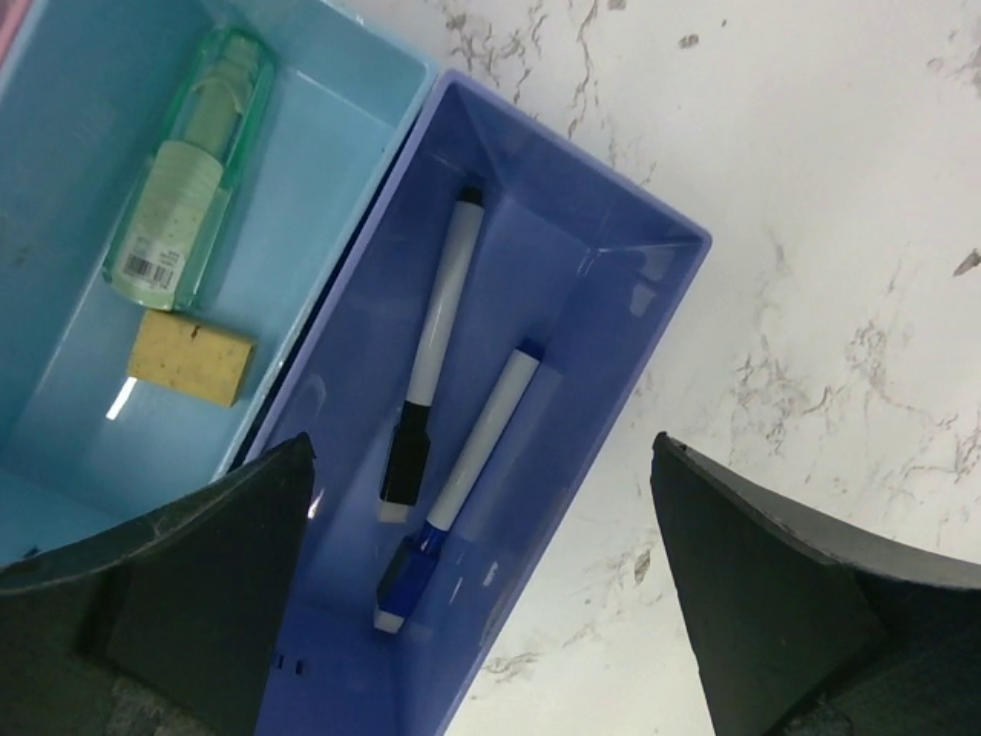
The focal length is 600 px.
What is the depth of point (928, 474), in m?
0.244
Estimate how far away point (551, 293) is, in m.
0.209
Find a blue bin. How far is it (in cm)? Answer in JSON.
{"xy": [584, 267], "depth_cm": 20.9}
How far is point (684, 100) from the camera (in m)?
0.209
